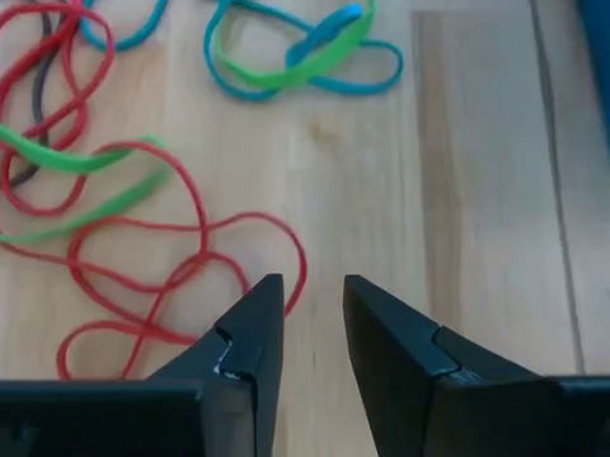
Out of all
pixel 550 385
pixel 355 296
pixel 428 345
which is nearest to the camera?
pixel 550 385

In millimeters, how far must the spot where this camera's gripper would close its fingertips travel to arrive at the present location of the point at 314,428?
43

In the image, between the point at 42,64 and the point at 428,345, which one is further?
the point at 42,64

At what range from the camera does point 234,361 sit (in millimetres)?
62

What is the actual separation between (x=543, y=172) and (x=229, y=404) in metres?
0.137

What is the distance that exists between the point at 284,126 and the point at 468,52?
7.1 centimetres

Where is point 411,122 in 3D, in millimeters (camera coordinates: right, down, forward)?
(36, -36, 142)

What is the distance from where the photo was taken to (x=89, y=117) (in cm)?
13.8

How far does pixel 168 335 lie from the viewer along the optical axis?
12.5 centimetres

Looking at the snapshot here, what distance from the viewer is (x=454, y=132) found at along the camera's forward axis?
14.2 centimetres

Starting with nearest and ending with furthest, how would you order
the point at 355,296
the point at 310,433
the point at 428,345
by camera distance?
the point at 428,345
the point at 355,296
the point at 310,433

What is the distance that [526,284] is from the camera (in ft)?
0.436

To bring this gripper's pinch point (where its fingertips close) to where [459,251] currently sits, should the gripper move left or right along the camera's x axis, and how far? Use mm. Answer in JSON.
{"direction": "right", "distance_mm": 45}

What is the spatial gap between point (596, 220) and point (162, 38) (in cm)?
16.0

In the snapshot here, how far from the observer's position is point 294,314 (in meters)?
0.128

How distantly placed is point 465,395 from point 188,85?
12.9 cm

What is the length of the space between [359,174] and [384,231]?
0.021 meters

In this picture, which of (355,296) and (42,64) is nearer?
(355,296)

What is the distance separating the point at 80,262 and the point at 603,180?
17.2 centimetres

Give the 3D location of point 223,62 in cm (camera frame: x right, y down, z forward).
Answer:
(-2.9, -5.8, 14.2)

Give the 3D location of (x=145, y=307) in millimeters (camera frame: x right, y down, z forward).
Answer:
(-50, 25, 127)

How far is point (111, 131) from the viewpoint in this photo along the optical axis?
138 millimetres

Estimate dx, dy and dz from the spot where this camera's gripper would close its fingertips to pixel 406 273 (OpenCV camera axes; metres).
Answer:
(0.027, -0.004, 0.022)

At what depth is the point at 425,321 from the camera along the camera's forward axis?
0.260ft

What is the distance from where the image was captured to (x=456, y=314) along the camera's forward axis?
0.130 meters

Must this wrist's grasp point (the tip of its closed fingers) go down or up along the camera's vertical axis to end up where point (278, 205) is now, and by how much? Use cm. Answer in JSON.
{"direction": "up", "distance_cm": 2.5}
